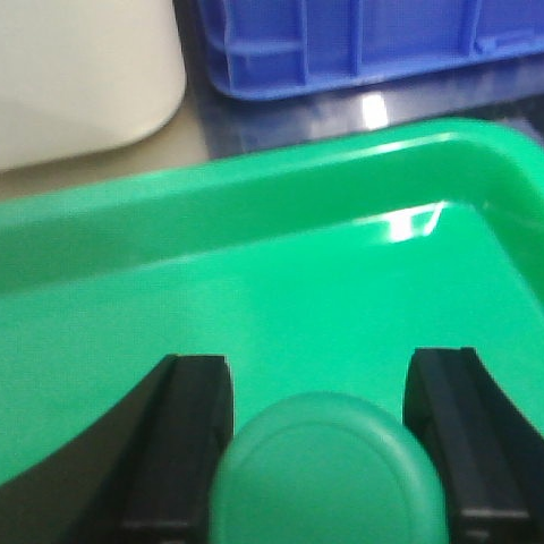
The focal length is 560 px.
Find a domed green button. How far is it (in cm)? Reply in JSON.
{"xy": [321, 470], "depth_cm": 8.2}
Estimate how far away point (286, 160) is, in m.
0.223
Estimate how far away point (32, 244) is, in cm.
20.9
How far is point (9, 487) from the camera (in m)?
0.068
